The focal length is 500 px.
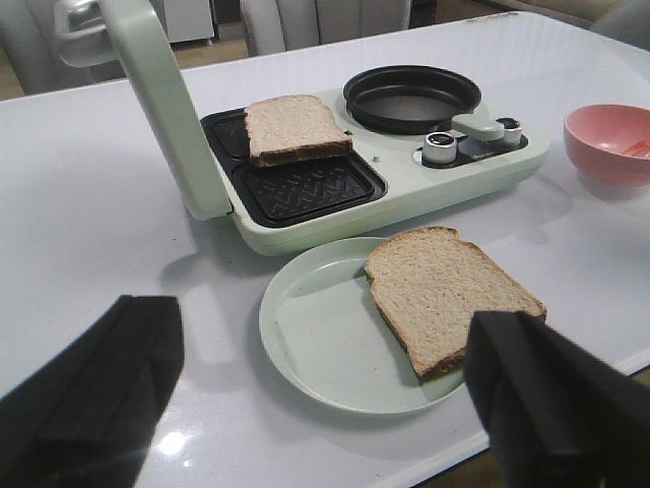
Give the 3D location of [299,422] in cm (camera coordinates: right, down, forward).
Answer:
(-1.9, 14.1, 35.2)

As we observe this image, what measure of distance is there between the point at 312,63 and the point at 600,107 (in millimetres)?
492

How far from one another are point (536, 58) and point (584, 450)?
3.144ft

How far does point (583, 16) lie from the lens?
4.827 ft

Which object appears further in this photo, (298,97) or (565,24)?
(565,24)

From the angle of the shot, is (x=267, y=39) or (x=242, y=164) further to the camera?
(x=267, y=39)

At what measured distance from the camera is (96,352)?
0.085 m

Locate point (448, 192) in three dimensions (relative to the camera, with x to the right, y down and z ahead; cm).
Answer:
(12.2, -2.9, 49.8)

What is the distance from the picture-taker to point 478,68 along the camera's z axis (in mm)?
871

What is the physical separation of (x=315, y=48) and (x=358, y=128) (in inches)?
18.45

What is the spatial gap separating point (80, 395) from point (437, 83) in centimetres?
64.8

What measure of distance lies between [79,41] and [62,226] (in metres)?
0.268

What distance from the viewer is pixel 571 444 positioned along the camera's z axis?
0.233 ft

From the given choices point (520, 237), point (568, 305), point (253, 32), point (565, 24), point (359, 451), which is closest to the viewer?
point (359, 451)

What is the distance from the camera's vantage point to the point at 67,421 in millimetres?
70

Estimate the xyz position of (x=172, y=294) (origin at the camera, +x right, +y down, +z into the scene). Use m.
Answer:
(-0.139, 0.066, 0.453)

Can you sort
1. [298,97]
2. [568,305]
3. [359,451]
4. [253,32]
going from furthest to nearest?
[253,32] → [298,97] → [568,305] → [359,451]

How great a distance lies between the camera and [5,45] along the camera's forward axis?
1384mm

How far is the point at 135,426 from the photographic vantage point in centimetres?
8.1

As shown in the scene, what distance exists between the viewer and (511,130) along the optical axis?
0.525 metres

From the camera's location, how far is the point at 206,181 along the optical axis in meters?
0.367

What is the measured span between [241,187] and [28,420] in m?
0.421

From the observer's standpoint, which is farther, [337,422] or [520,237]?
[520,237]
